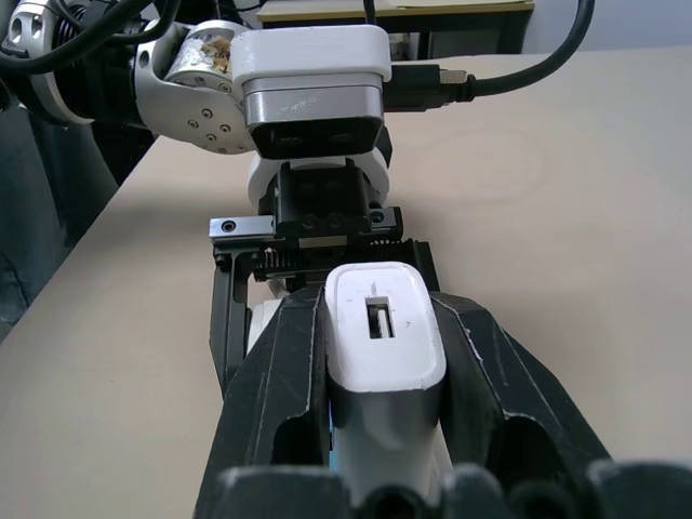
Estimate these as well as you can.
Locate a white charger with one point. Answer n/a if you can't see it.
(385,345)

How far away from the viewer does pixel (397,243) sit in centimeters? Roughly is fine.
16 cm

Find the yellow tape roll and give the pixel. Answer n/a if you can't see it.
n/a

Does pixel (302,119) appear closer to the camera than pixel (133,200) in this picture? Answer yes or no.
Yes

